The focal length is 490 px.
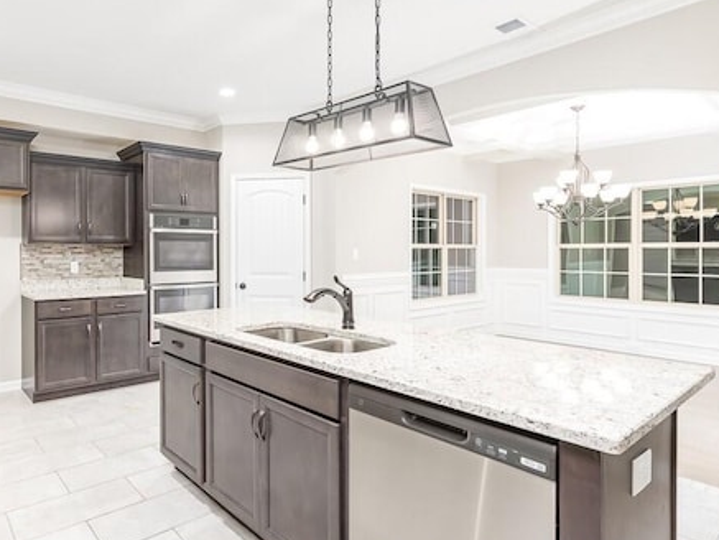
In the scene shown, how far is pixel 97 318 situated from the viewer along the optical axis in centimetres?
423

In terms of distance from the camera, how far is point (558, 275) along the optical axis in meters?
7.64

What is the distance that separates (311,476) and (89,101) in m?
4.24

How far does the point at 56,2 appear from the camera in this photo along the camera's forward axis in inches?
106

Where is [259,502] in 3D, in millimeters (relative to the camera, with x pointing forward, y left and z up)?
(2190, 457, -1030)

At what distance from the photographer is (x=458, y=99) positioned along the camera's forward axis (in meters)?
3.99

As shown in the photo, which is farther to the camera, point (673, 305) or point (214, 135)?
point (673, 305)

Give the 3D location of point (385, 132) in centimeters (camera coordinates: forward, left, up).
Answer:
(217, -10, 61)

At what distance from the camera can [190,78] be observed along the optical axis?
13.3 ft

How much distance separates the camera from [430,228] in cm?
713

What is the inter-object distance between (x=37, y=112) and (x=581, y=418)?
486 centimetres

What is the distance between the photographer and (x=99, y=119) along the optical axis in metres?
4.56

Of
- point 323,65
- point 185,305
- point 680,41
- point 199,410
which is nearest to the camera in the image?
point 199,410

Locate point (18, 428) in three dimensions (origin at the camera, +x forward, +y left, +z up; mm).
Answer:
(3418, 2540, -1184)

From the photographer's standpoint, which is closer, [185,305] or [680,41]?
[680,41]

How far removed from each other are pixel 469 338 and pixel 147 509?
187cm

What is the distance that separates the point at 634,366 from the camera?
1892 mm

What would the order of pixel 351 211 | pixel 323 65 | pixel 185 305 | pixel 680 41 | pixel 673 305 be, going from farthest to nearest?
pixel 673 305
pixel 351 211
pixel 185 305
pixel 323 65
pixel 680 41

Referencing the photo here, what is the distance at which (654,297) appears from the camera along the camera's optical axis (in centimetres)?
694

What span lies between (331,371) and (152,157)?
3652mm

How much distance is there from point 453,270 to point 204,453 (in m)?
5.63

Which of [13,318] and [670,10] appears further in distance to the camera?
[13,318]

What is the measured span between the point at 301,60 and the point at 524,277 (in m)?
5.31
